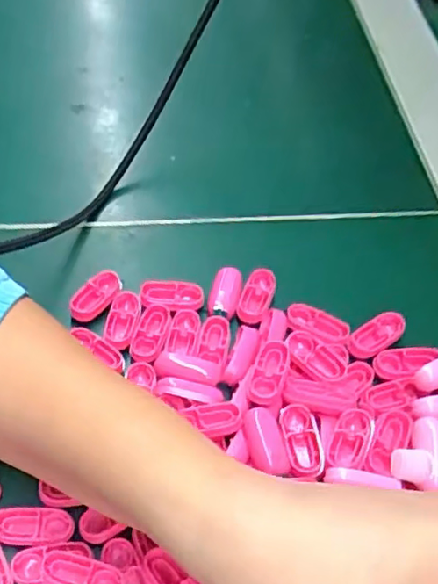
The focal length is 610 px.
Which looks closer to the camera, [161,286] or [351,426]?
[351,426]

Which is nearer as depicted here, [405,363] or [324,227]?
[405,363]

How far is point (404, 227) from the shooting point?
0.41 meters

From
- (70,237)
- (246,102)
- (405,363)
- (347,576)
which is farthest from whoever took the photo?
(246,102)

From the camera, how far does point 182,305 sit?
0.33 meters

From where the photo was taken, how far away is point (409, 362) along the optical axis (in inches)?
12.66

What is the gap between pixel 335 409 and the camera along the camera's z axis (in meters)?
0.28

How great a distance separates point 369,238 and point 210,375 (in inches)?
6.47

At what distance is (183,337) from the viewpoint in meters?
0.32

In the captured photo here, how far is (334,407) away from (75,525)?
0.422ft

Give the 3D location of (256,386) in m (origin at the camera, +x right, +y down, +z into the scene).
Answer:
(0.017, 0.044, 0.283)

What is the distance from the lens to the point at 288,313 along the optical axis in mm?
330

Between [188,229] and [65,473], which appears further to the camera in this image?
[188,229]

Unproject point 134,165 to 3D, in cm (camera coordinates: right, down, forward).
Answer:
(-5.5, -7.9, 40.2)

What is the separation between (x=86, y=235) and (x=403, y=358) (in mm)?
190

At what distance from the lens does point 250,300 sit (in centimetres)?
34.0

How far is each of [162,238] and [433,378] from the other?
0.565ft

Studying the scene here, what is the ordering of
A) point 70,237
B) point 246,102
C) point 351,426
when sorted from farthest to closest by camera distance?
point 246,102, point 70,237, point 351,426

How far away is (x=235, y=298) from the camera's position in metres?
0.34

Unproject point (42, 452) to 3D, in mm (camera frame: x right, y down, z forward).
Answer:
(-63, 57, 208)

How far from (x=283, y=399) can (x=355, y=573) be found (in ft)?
0.42

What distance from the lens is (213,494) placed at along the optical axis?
17.6cm

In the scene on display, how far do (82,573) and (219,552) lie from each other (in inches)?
3.56
